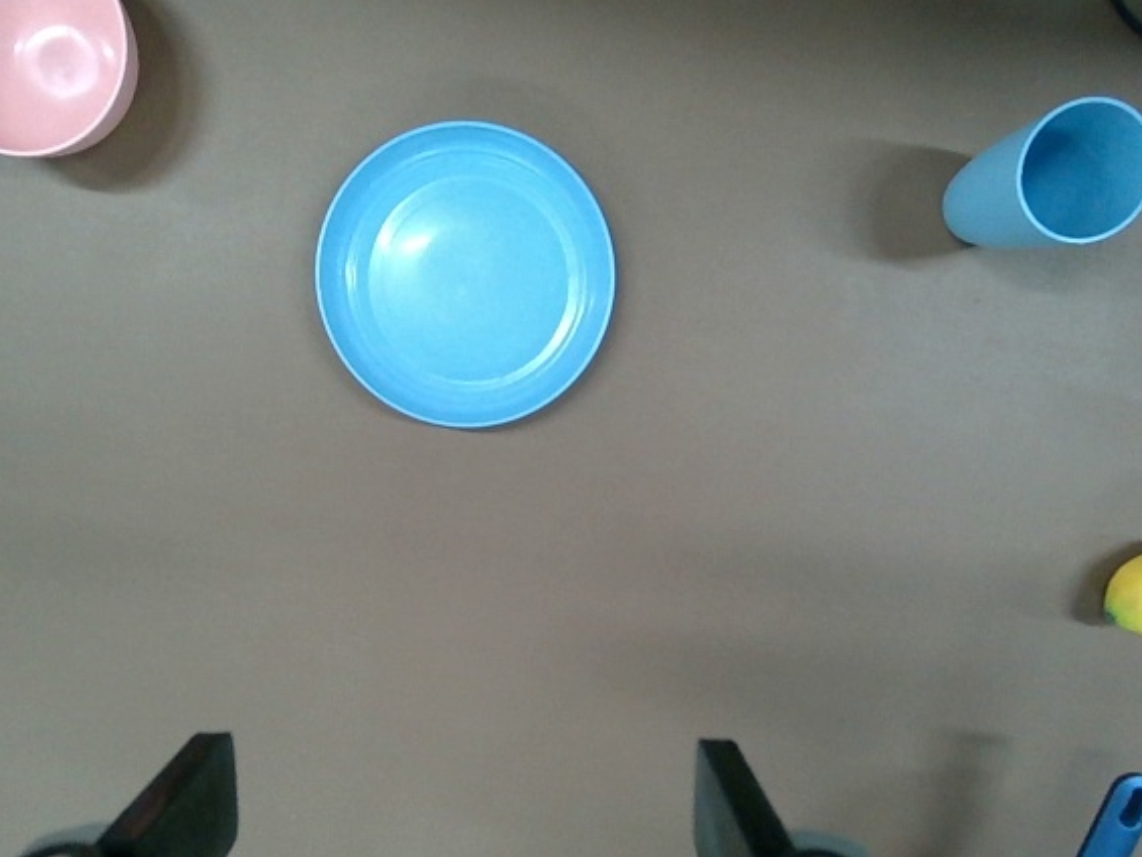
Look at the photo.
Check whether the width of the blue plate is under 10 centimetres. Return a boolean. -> False
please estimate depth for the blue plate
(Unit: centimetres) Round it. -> 54 centimetres.
